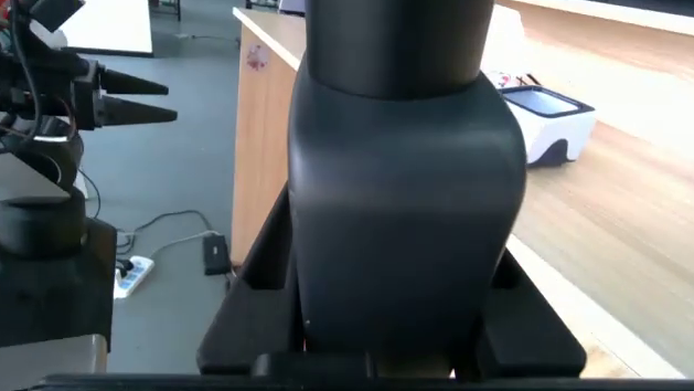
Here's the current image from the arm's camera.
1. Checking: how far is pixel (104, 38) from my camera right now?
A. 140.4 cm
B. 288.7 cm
B
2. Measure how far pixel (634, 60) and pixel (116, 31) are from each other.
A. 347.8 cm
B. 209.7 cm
A
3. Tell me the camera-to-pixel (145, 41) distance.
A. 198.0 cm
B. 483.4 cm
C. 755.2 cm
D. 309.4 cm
D
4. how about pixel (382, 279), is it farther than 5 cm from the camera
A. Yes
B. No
A
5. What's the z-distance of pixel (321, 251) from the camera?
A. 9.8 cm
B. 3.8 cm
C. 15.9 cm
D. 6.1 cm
D
